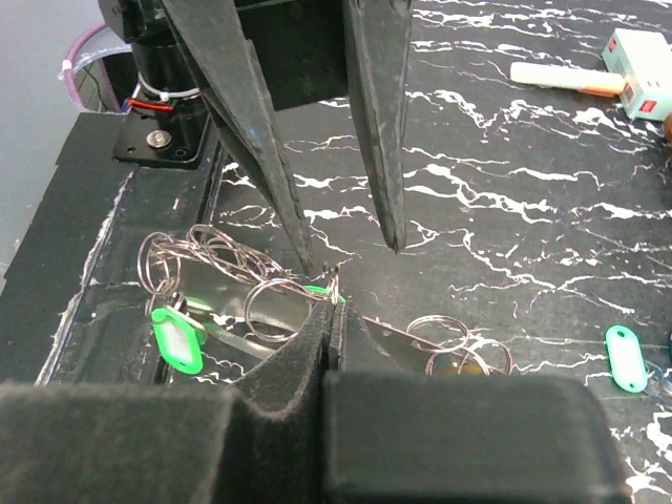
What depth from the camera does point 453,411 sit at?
1.25 inches

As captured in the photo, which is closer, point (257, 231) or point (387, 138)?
point (387, 138)

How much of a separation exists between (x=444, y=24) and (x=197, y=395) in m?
0.59

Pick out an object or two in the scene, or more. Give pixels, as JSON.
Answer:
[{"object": "keyring", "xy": [177, 340]}]

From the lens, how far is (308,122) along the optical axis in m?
0.42

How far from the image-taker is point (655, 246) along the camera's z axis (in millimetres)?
367

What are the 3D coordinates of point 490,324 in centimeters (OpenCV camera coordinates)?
(11.1, 5.2, 32.0)

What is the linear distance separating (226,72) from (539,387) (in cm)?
12.8

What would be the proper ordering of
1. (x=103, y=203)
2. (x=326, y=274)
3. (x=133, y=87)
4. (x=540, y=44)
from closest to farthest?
(x=326, y=274) → (x=103, y=203) → (x=133, y=87) → (x=540, y=44)

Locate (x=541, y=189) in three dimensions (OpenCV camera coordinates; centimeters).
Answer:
(18.2, -5.5, 39.4)

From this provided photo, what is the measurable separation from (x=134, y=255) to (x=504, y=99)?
37.9 centimetres

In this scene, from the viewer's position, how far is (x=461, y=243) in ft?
1.17

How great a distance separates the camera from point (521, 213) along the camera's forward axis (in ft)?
1.24

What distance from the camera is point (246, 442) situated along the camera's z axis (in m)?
0.04

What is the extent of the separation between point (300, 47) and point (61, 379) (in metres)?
0.25

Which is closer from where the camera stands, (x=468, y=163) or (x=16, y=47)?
(x=468, y=163)

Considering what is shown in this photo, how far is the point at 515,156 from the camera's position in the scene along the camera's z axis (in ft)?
1.36

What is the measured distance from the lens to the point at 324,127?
422 mm
